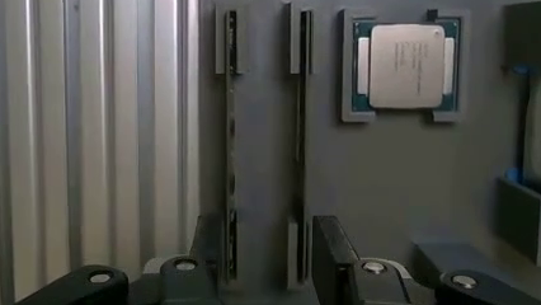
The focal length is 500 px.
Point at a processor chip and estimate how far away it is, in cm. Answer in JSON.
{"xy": [408, 52], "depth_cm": 25.0}
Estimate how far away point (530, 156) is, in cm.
25.7
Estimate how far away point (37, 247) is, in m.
0.278
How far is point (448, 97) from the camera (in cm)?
25.5
